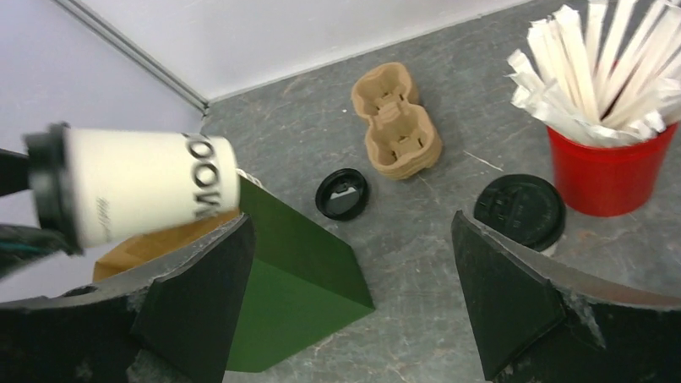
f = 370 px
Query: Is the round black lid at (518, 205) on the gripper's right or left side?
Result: right
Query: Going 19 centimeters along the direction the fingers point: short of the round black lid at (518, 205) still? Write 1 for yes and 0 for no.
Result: 0
